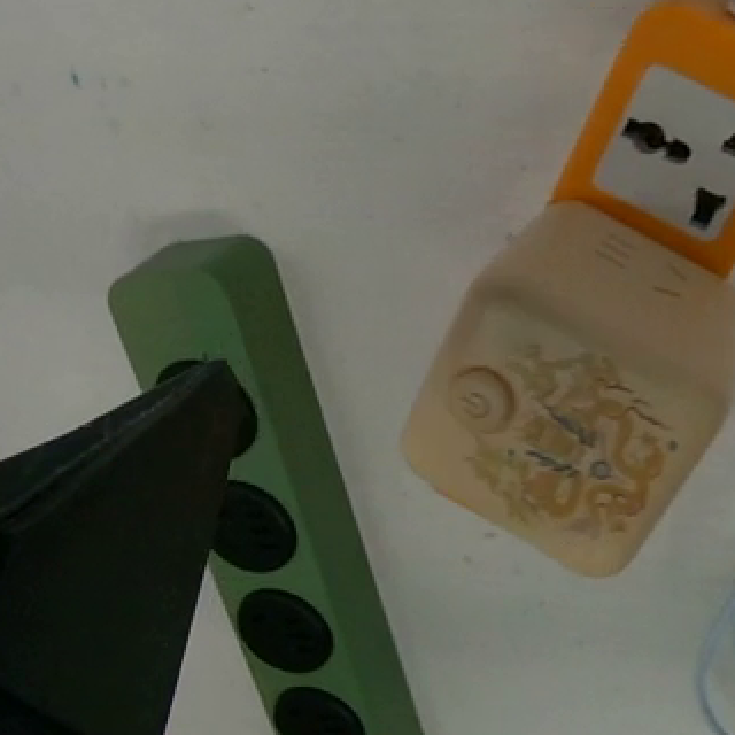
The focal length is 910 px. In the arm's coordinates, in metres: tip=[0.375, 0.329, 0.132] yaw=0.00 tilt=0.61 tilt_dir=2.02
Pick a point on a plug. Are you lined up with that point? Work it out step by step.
Plug: at (573, 414)
Where the gripper would land if lowered straight down: (539, 322)
Offset right in the picture ≈ 0.007 m
Offset up in the picture ≈ -0.018 m
Picture right, in the arm's axes = (cos(yaw), sin(yaw)) = (cos(0.00), sin(0.00)) = (1.000, 0.000)
Picture up, in the arm's axes = (-sin(yaw), cos(yaw)) = (0.000, 1.000)
Move = offset right × picture right + offset up × picture up = 0.007 × (1.000, 0.000) + (-0.018) × (0.000, 1.000) = (0.007, -0.018) m
New position = tip + move = (0.375, 0.329) + (0.007, -0.018) = (0.382, 0.311) m
Distance to move = √(0.007² + (-0.018)²) = 0.019 m
Lined up (within 0.02 m)? 0.019 < 0.02, so yes
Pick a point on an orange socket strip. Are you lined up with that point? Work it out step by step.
Orange socket strip: at (694, 150)
Where the gripper would land if lowered straight down: (539, 322)
Offset right in the picture ≈ 0.023 m
Offset up in the picture ≈ 0.025 m
Picture right, in the arm's axes = (cos(yaw), sin(yaw)) = (cos(0.00), sin(0.00)) = (1.000, 0.000)
Picture up, in the arm's axes = (-sin(yaw), cos(yaw)) = (0.000, 1.000)
Move = offset right × picture right + offset up × picture up = 0.023 × (1.000, 0.000) + 0.025 × (0.000, 1.000) = (0.023, 0.025) m
New position = tip + move = (0.375, 0.329) + (0.023, 0.025) = (0.398, 0.354) m
Distance to move = √(0.023² + 0.025²) = 0.034 m
Lined up (within 0.02 m)? 0.034 ≥ 0.02, so no
